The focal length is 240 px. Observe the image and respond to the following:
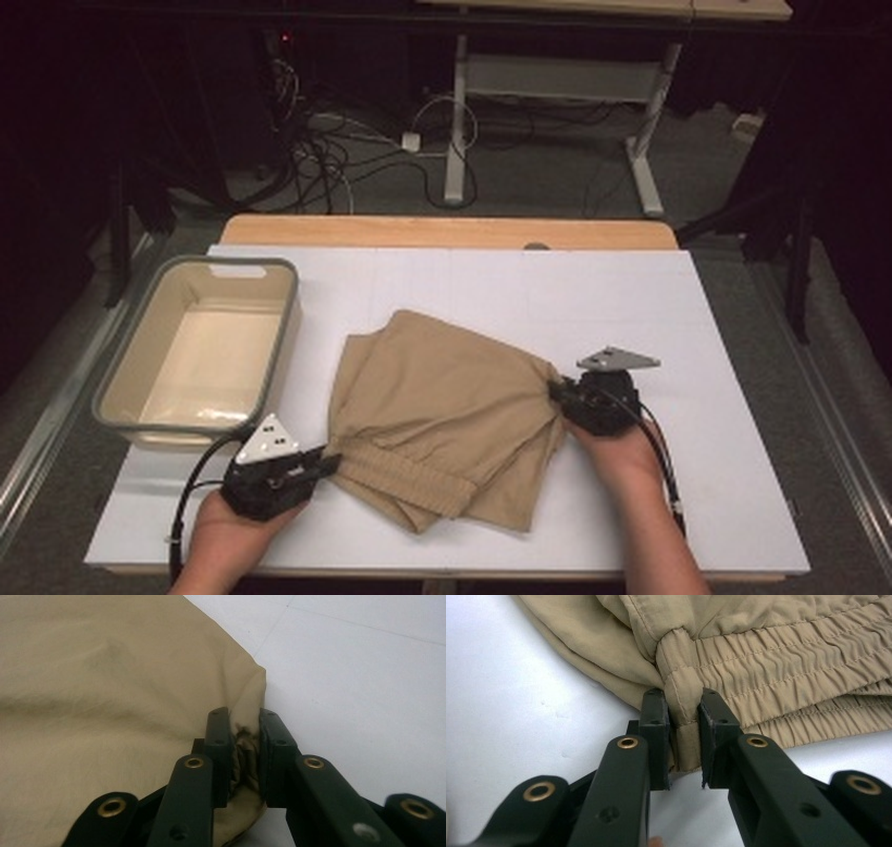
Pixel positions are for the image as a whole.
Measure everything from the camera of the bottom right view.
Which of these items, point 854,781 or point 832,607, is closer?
point 854,781

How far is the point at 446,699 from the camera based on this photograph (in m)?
0.110

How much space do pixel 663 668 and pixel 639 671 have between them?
0.039 feet

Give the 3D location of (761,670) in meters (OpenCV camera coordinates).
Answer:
(0.043, -0.024, 0.111)

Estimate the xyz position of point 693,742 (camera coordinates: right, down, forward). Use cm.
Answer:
(1.0, 0.9, 9.5)

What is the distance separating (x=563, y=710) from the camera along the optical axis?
4.55 inches

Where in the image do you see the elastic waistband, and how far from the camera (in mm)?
(686,708), 95 mm

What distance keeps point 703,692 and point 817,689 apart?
0.179ft

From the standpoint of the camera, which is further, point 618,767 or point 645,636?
point 645,636

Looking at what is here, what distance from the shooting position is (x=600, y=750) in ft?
0.354

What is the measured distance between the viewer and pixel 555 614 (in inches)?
4.81

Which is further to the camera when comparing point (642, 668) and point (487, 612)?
point (487, 612)

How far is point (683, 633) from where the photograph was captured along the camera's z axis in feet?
0.333

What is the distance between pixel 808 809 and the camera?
0.174 ft

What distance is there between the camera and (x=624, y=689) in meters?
0.110

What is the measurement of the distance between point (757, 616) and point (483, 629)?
6.03 inches

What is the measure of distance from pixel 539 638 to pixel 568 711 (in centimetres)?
5.6

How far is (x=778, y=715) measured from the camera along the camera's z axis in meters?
0.106
